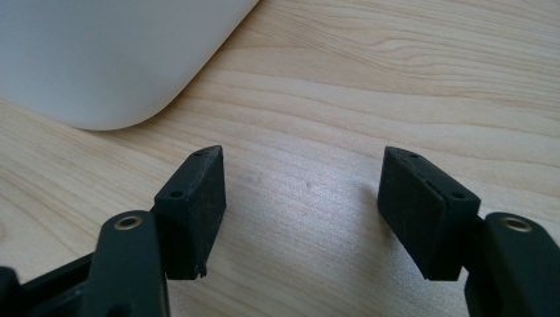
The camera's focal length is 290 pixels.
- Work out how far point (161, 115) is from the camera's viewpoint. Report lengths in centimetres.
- 12.7 centimetres
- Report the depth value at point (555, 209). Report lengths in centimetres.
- 10.6 centimetres
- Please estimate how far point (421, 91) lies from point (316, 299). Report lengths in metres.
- 0.103 metres
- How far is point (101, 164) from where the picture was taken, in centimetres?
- 11.5 centimetres
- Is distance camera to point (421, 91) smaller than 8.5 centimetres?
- no
